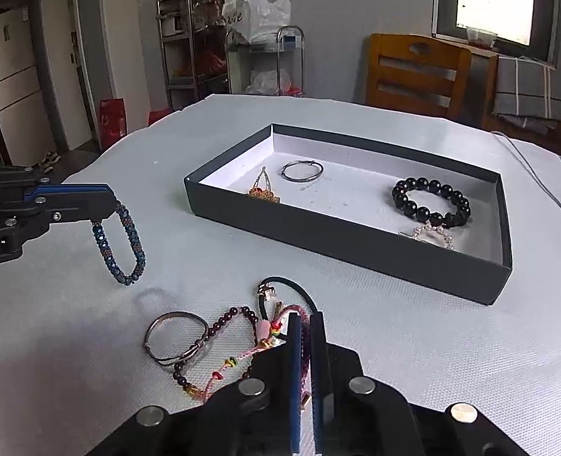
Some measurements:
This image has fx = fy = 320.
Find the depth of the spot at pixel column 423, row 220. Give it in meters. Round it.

0.29m.

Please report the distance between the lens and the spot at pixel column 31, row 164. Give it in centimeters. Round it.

254cm.

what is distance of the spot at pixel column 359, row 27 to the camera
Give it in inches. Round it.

44in.

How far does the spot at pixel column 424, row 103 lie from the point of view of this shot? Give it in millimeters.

1089mm.

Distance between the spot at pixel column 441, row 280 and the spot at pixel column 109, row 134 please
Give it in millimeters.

2455mm.

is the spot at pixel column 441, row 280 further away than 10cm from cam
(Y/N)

Y.

